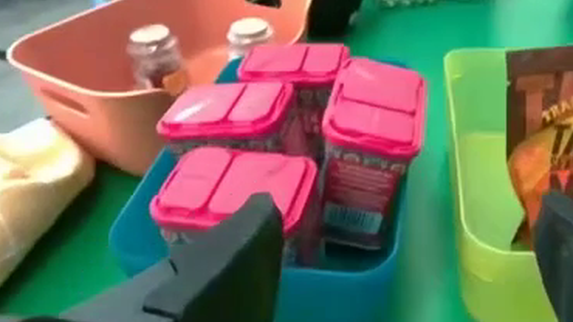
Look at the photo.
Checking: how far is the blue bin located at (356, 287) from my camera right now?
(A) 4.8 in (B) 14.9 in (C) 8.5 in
C
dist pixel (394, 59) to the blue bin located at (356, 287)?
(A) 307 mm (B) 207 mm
A
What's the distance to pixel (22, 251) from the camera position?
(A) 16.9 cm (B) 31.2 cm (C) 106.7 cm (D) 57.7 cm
B
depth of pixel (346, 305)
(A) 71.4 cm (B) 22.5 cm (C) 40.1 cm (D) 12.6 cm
B
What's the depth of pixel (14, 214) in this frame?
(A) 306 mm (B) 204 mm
A
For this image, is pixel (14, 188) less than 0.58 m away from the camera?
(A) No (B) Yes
B
